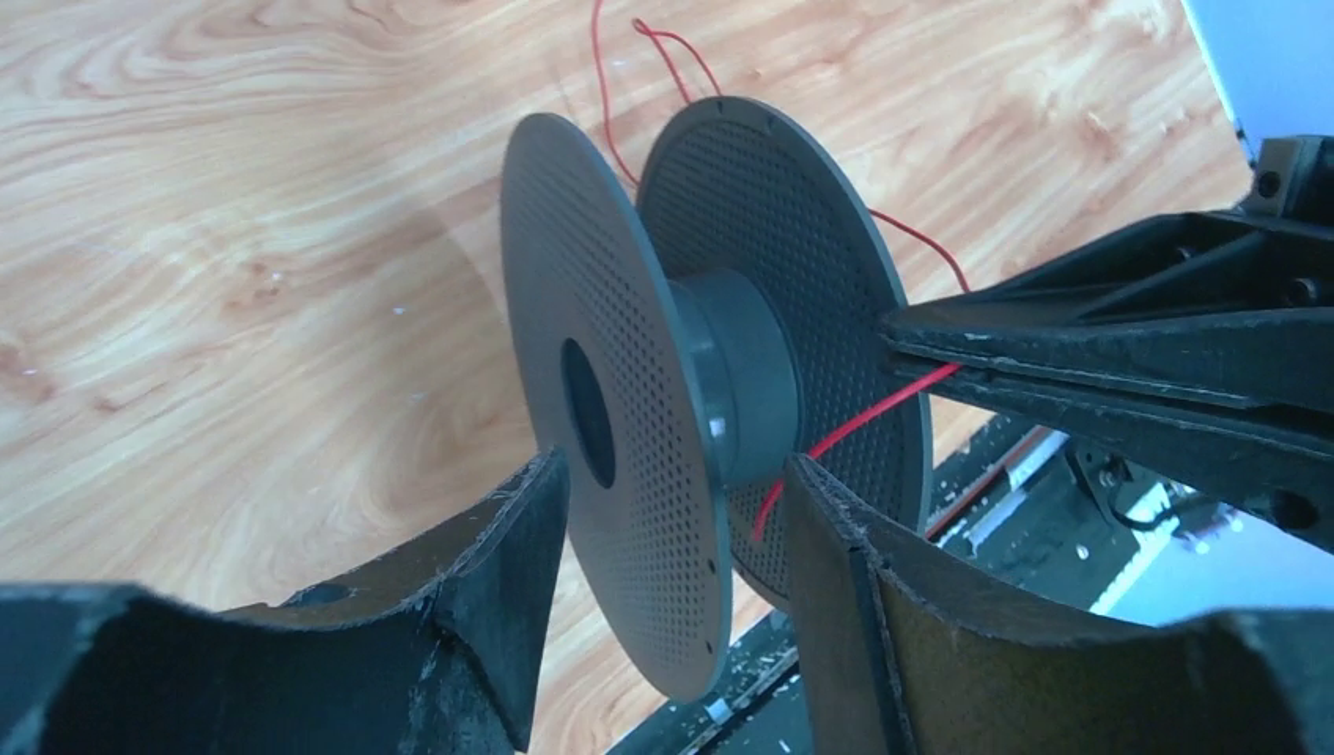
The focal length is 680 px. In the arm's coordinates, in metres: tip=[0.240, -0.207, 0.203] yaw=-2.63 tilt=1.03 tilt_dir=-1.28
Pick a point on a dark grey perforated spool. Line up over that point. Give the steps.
Dark grey perforated spool: at (655, 362)
Going straight down, the gripper lands at: (620, 460)
Error right in the picture: about 0.000 m
Error up in the picture: about 0.023 m
Picture right, in the arm's axes = (cos(yaw), sin(yaw)) = (cos(-2.63), sin(-2.63)) = (-0.872, -0.490)
Picture up, in the arm's axes = (-sin(yaw), cos(yaw)) = (0.490, -0.872)
Move = error right * picture right + error up * picture up = 0.000 * (-0.872, -0.490) + 0.023 * (0.490, -0.872) = (0.011, -0.020) m
Goal = tip + move = (0.240, -0.207) + (0.011, -0.020) = (0.251, -0.227) m
Distance to move = sqrt(0.011^2 + (-0.020)^2) = 0.023 m
Lined up to begin with (within 0.02 m)? 0.023 >= 0.02, so no
